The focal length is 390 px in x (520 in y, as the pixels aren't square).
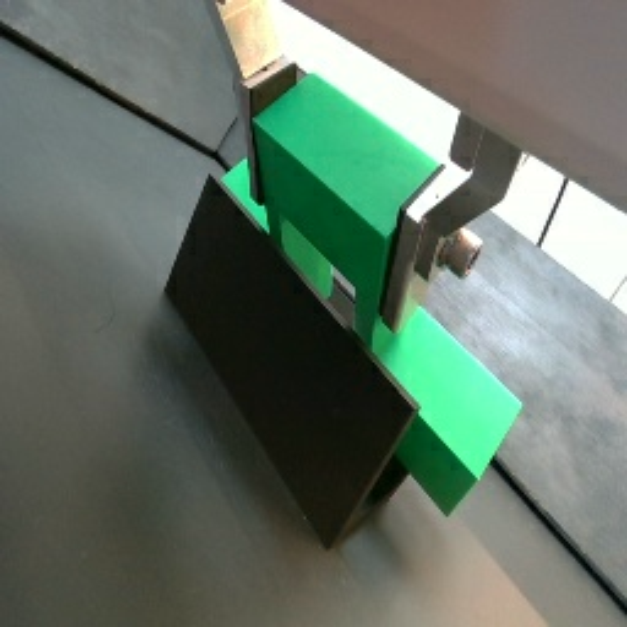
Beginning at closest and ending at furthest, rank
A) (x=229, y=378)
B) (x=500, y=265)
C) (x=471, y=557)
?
(x=229, y=378), (x=471, y=557), (x=500, y=265)

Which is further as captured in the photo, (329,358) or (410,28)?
(329,358)

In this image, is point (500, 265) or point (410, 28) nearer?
point (410, 28)

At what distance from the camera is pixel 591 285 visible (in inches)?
17.89

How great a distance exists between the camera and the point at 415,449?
157 mm

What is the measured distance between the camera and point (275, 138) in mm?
133

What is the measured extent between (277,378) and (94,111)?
0.290 metres

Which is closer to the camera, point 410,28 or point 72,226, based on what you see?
point 410,28

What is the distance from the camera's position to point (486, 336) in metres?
0.366

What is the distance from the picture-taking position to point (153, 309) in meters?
0.170

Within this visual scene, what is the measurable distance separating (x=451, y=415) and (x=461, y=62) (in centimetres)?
10.7

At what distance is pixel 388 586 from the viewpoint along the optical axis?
13.7cm

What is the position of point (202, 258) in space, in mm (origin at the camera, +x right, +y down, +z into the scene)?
(-47, -20, 174)

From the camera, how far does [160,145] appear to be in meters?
0.385

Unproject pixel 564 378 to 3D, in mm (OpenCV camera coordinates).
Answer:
(235, 42, 345)

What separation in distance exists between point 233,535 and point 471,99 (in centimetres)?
10.2

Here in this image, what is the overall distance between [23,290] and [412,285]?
130 millimetres

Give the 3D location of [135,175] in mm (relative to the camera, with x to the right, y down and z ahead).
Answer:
(-125, -78, 279)

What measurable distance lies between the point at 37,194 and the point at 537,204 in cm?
54.0

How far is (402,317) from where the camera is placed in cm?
12.8

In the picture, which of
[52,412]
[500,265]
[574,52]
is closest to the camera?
[574,52]

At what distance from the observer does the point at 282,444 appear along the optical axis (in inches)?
5.70

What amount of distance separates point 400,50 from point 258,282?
0.095 m
